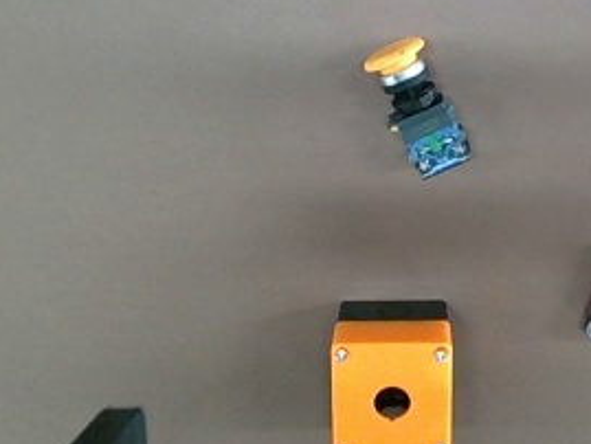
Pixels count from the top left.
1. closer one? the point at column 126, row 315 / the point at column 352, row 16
the point at column 352, row 16
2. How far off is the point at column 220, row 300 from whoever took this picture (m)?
0.583 meters
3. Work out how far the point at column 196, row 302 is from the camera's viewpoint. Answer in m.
0.586 meters
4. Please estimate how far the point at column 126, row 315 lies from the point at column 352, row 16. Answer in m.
0.246 meters
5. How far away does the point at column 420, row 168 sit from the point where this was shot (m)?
0.513 meters
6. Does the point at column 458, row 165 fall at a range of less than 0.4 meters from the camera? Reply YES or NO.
NO
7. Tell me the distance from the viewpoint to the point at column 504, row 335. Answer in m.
0.567 meters
